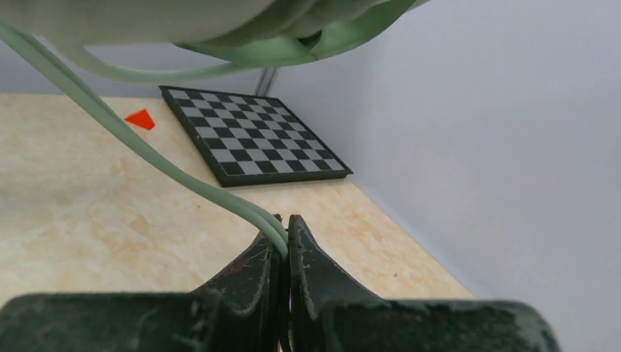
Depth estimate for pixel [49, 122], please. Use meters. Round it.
0.54 m
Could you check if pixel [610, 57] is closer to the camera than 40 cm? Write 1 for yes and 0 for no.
0
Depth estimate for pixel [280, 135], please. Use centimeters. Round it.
79 cm
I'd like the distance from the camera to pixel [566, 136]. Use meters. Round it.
0.57 m
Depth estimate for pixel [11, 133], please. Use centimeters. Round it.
49 cm
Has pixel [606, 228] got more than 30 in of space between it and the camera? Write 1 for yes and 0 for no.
0
